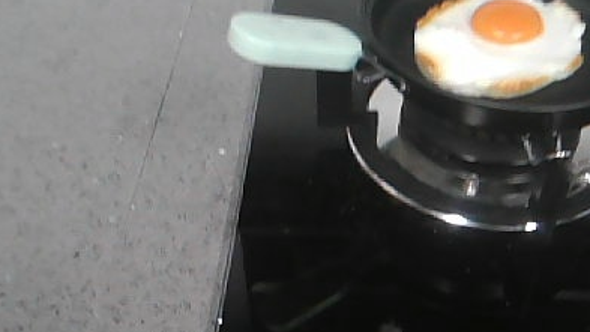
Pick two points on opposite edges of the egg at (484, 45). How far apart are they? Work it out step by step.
Real size ≈ 9.1 cm
Edge pixels: (415, 45), (580, 45)
Apparent size = 580 - 415 = 165 px
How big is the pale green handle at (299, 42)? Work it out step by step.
Real size ≈ 6.2 cm
Edge pixels: (228, 35), (361, 49)
Apparent size = √((361 - 228)² + (49 - 35)²) = 134 px
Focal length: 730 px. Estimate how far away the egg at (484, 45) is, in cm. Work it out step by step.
Distance from the camera = focal length · real size / apparent size = 730 · 9.1 / 165 = 40.3 cm
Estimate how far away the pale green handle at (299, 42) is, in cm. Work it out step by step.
Distance from the camera = focal length · real size / apparent size = 730 · 6.2 / 134 = 33.8 cm
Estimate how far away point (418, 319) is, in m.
0.361
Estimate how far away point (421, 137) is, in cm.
42.2
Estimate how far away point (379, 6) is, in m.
0.411
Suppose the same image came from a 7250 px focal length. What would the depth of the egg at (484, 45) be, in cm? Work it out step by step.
Distance from the camera = focal length · real size / apparent size = 7250 · 9.1 / 165 = 399.8 cm
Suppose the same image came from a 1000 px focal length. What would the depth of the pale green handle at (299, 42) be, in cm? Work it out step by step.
Distance from the camera = focal length · real size / apparent size = 1000 · 6.2 / 134 = 46.3 cm
